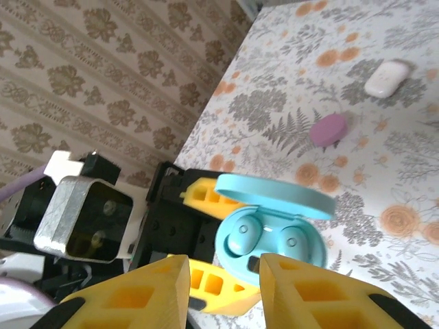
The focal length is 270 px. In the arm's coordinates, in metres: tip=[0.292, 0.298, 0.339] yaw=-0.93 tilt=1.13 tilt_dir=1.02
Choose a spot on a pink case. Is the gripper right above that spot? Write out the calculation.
Pink case: pixel (328, 129)
Spot straight below the gripper: (396, 308)
Offset right in the image ≈ -0.012 m
Offset up in the image ≈ 0.256 m
Image right, in the arm's axes = (cos(yaw), sin(yaw)) = (cos(-0.93), sin(-0.93)) = (0.598, -0.802)
Image up, in the arm's axes = (-sin(yaw), cos(yaw)) = (0.802, 0.598)
Move = offset right × image right + offset up × image up = -0.012 × (0.598, -0.802) + 0.256 × (0.802, 0.598) = (0.198, 0.163) m
Target = tip + move = (0.292, 0.298) + (0.198, 0.163) = (0.490, 0.461) m
Distance to move = √(0.198² + 0.163²) = 0.256 m
Lined up (within 0.02 m)? 0.256 ≥ 0.02, so no
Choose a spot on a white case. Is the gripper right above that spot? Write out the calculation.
White case: pixel (385, 78)
Spot straight below the gripper: (396, 308)
Offset right in the image ≈ 0.089 m (as if seen from straight overhead; perspective puts the point's pixel left of the landing spot)
Offset up in the image ≈ 0.303 m
Image right, in the arm's axes = (cos(yaw), sin(yaw)) = (cos(-0.93), sin(-0.93)) = (0.598, -0.802)
Image up, in the arm's axes = (-sin(yaw), cos(yaw)) = (0.802, 0.598)
Move = offset right × image right + offset up × image up = 0.089 × (0.598, -0.802) + 0.303 × (0.802, 0.598) = (0.296, 0.110) m
Target = tip + move = (0.292, 0.298) + (0.296, 0.110) = (0.588, 0.408) m
Distance to move = √(0.296² + 0.110²) = 0.316 m
Lined up (within 0.02 m)? 0.316 ≥ 0.02, so no
